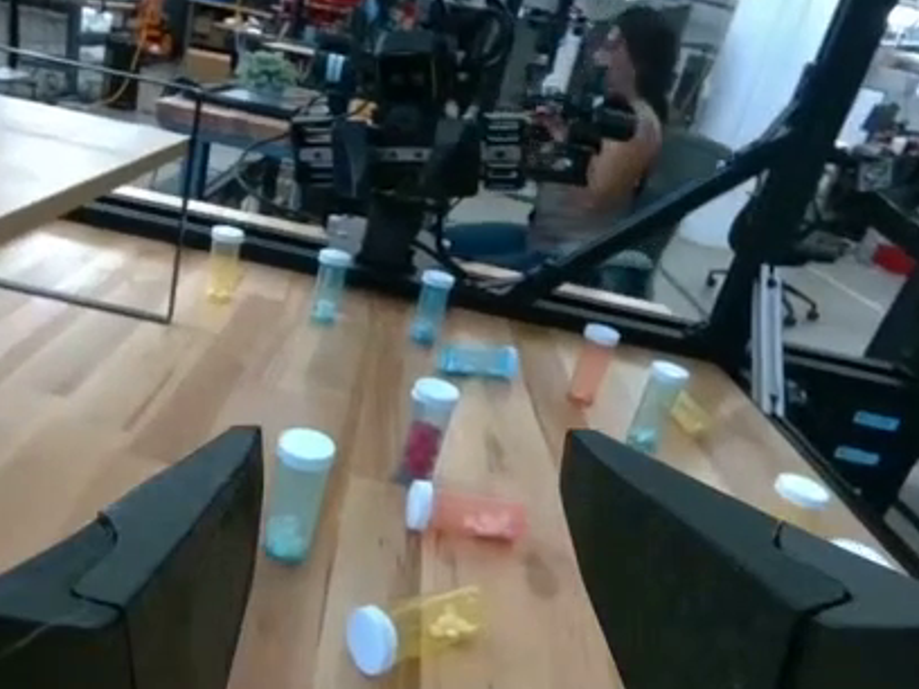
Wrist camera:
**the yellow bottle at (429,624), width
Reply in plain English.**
The yellow bottle at (429,624) has a width of 2.5 cm.

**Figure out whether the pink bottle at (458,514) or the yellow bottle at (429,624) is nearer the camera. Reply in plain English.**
Of the yellow bottle at (429,624) and the pink bottle at (458,514), the camera is closer to the yellow bottle.

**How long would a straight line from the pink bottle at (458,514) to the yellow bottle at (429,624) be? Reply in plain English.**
The straight-line distance between the pink bottle at (458,514) and the yellow bottle at (429,624) is 9.4 cm.

